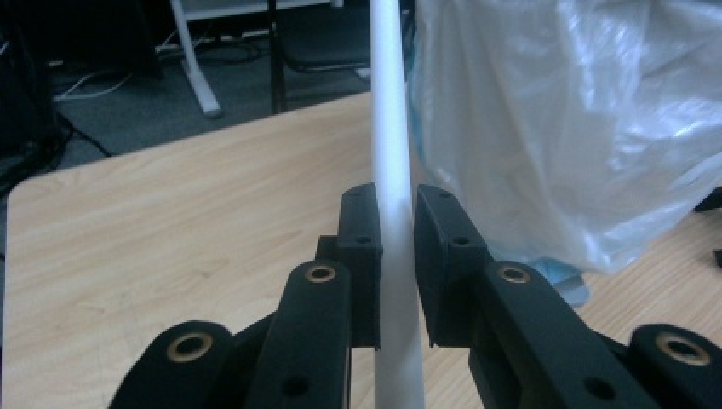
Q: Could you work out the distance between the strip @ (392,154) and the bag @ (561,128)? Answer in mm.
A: about 111 millimetres
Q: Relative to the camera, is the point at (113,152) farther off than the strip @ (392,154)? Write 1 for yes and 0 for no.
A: 1
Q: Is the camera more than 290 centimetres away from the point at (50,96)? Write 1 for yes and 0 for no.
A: 0
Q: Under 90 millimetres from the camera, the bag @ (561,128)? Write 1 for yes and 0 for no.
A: 0
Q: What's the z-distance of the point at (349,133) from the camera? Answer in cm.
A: about 47.0 centimetres
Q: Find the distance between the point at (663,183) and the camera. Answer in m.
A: about 0.188 metres
